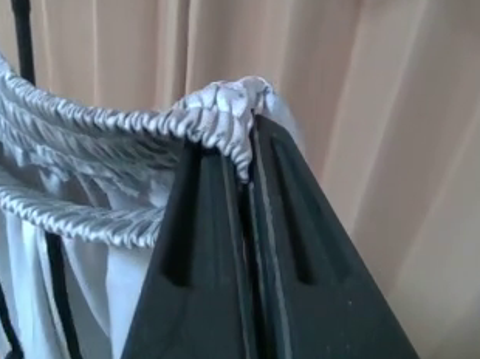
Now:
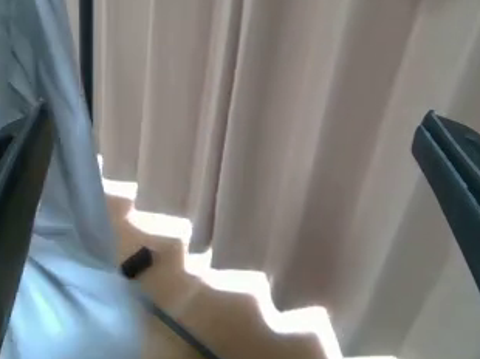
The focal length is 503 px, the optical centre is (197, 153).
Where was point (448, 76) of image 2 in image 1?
[392, 79]
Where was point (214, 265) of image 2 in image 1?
hidden
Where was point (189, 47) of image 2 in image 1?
[137, 60]
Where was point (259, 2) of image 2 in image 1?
[203, 13]
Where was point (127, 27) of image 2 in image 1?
[73, 41]
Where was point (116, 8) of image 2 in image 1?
[60, 23]
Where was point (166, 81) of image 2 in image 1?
[116, 95]
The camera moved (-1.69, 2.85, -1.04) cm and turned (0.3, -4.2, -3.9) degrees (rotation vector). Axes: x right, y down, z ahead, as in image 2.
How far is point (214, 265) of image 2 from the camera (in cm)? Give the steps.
Match in image 1: hidden, so can't triangulate
Estimated depth ≈ 120.4 cm
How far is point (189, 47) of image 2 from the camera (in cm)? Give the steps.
Match in image 1: (137, 60)
Lens distortion: small
Without the rotation = (137, 60) rotated by (-0.3, 4.2, 3.9) degrees = (180, 61)
Disparity in y = 61 − 47 = 14 px
Pixels from centre = 61 − 153 = -92 px
Depth = (focal length × move down − pixels from centre × move ahead) ÷ disparity = (503 × 2.85 − (-92) × (-1.04)) ÷ 14 = (1433.55 − 95.68) ÷ 14 = 1337.87 ÷ 14 = 95.6 cm
